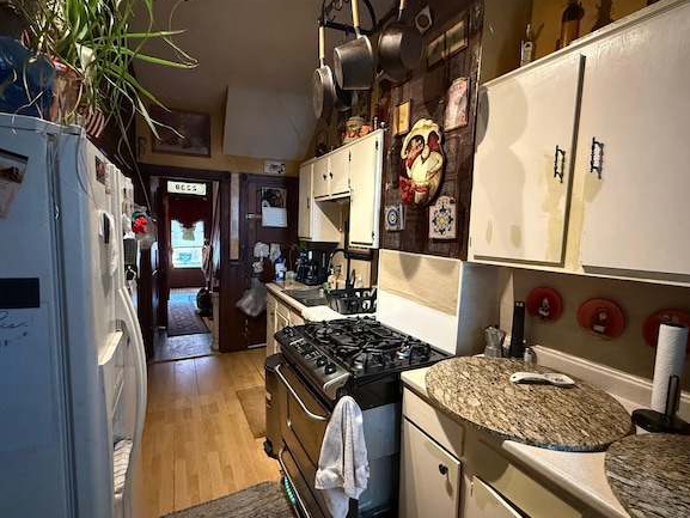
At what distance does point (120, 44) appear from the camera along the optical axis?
88 centimetres

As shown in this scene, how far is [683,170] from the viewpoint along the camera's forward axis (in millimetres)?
873

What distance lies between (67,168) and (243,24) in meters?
2.37

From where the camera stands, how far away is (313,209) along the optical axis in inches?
132

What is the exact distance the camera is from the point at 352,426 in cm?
129

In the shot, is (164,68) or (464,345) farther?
(164,68)

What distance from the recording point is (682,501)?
0.69 meters

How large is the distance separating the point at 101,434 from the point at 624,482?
1.23 m

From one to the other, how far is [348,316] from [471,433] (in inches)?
51.7

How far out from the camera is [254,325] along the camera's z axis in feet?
13.7

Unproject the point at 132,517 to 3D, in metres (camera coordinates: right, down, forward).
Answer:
(-0.74, 0.89, 1.14)

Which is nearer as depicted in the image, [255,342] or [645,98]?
[645,98]

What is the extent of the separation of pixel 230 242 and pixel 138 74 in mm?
1810

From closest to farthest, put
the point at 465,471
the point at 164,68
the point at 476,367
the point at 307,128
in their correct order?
the point at 465,471 < the point at 476,367 < the point at 164,68 < the point at 307,128

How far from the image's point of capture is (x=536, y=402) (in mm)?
1106

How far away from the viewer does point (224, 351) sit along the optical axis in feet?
13.2

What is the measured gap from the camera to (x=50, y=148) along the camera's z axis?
745 mm

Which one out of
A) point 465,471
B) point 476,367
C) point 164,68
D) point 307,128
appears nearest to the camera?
point 465,471

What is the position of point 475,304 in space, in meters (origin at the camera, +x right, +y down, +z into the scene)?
(0.62, 0.22, 1.60)

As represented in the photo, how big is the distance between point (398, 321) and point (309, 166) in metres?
2.06

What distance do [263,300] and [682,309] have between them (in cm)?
372

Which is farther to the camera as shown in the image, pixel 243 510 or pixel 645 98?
pixel 243 510

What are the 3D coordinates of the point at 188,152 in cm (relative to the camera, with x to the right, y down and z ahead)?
(-174, -117, 376)
